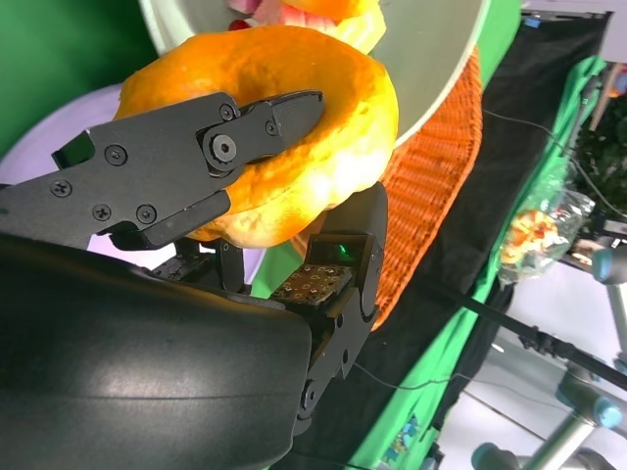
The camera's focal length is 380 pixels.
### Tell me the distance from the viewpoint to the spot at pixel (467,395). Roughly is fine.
162 cm.

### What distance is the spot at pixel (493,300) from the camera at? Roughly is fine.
104 cm.

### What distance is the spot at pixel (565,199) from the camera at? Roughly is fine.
89 cm.

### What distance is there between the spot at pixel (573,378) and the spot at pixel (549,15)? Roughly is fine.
108 cm.

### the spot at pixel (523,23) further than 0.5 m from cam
Yep.

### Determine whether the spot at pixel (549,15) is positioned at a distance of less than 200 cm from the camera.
Yep.

